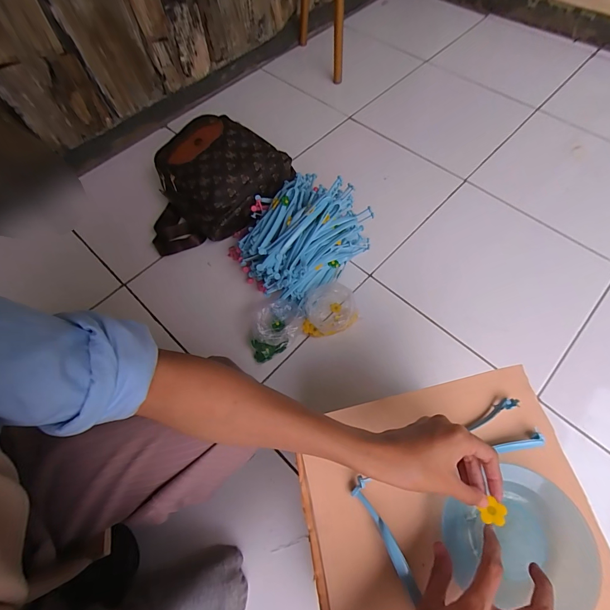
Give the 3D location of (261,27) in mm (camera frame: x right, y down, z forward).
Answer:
(-131, -831, 1001)

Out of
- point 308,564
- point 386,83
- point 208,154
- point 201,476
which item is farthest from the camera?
point 386,83

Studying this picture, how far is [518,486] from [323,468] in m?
0.197

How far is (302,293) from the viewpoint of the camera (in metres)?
0.687

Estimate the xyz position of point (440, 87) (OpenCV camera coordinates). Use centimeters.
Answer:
(40.2, -64.7, 99.4)

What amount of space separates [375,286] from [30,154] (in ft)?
2.962

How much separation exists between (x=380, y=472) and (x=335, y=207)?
0.492 meters

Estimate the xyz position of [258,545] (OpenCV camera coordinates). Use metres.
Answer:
(-0.074, 0.382, 0.531)

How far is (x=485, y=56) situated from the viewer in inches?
43.80

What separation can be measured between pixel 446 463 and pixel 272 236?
0.489m

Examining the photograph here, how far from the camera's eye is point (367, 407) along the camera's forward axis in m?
0.394

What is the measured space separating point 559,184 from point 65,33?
1.402 m

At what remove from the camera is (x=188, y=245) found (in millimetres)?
766

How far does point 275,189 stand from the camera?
29.68 inches

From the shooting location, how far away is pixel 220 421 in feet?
0.925

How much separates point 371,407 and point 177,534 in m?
0.402

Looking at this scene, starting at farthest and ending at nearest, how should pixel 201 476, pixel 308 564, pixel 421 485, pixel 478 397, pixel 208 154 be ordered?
pixel 208 154 → pixel 308 564 → pixel 478 397 → pixel 201 476 → pixel 421 485

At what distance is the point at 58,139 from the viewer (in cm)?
81.8

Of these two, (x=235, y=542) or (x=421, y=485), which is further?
(x=235, y=542)

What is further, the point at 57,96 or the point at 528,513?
the point at 57,96

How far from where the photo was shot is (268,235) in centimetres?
65.4

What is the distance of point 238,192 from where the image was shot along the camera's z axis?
0.709 m

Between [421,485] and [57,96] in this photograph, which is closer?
[421,485]
